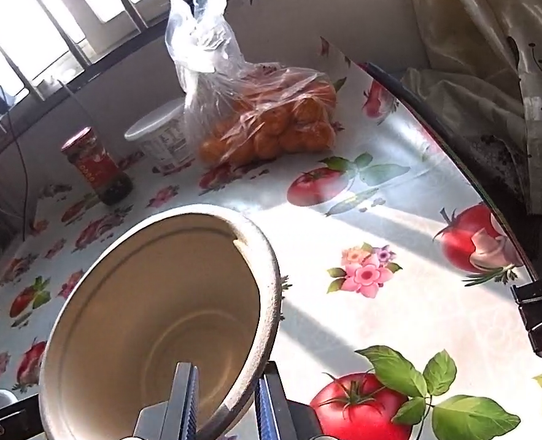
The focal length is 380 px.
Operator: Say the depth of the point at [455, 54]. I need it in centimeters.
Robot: 58.2 centimeters
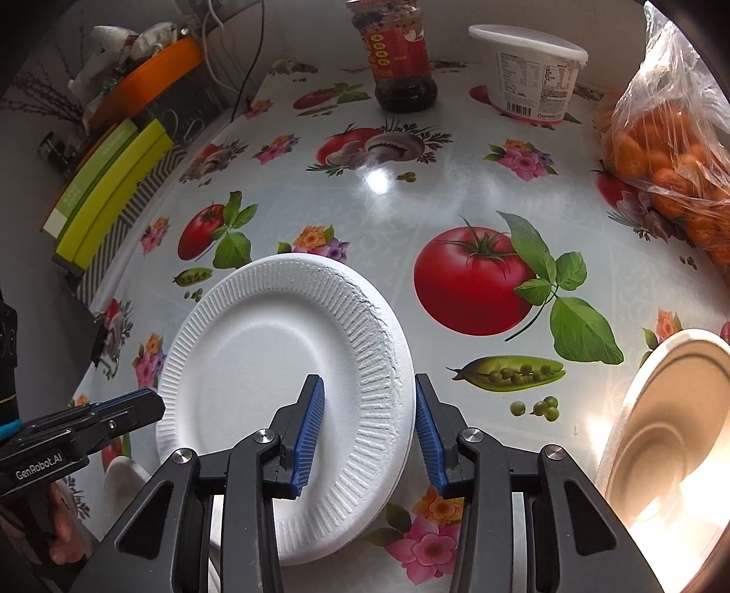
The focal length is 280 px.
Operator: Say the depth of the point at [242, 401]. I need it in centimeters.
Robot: 14.2 centimeters
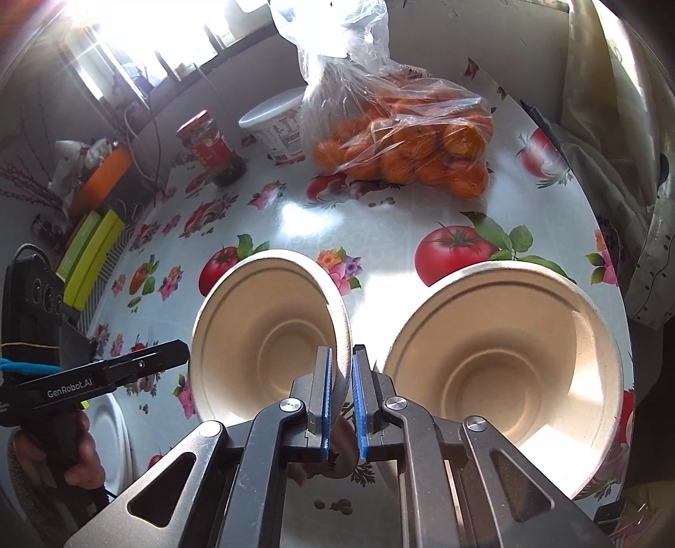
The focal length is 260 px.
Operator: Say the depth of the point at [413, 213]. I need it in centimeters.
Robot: 22.1 centimeters
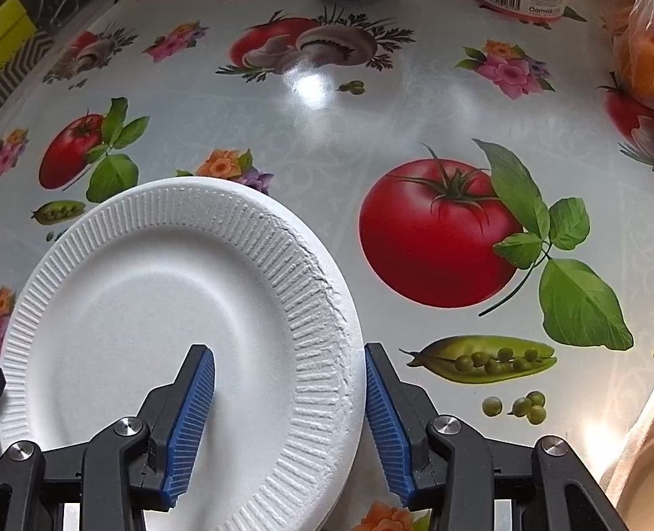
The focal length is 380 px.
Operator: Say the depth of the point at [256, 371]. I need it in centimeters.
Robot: 12.4 centimeters
